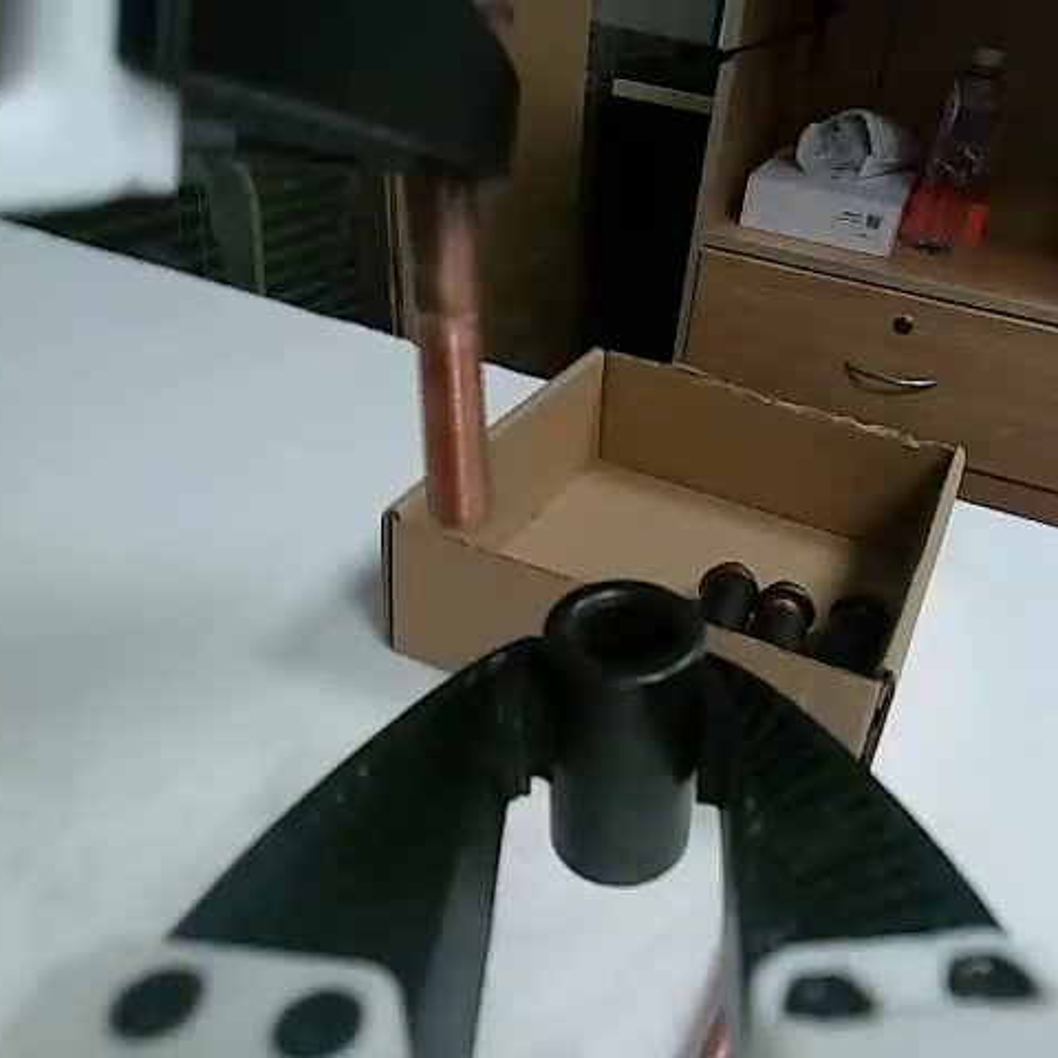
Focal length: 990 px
What size is the black sleeve along its longest edge, in centimetres? Answer in JSON.
Answer:
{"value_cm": 4.4}
To pick up the black sleeve, how wide is it across, in centimetres? Answer in JSON.
Answer:
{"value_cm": 1.8}
What's the length of the vector from the held bolt @ (444, 331) to the black sleeve @ (627, 752), in centimetres? Answer in JSON.
Answer:
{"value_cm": 6.7}
